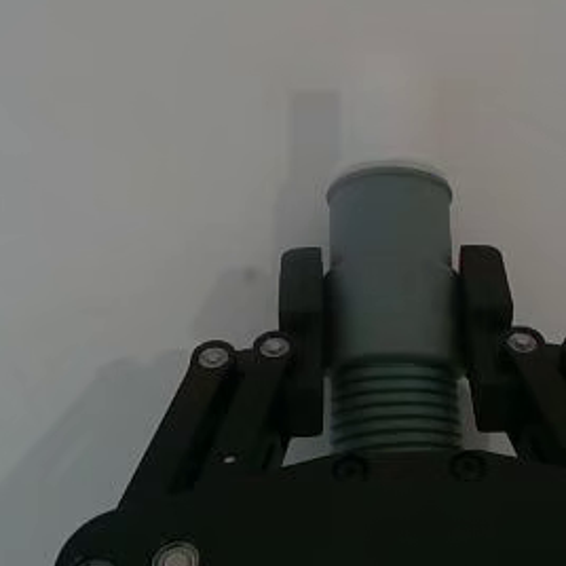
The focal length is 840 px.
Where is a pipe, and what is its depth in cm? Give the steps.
Pixel: (385, 400)
Endpoints: (332, 310), (454, 307)
Span in the image = sqrt((454 - 332)^2 + (310 - 307)^2) = 122 px
Physical span: about 2.3 cm
Depth = focal length * physical span / span in the image = 840 * 2.3 / 122 = 15.8 cm
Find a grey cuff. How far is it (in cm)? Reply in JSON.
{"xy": [385, 229], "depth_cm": 16.0}
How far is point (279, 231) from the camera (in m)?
0.185
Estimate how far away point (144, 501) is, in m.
0.106
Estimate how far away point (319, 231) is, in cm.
18.5
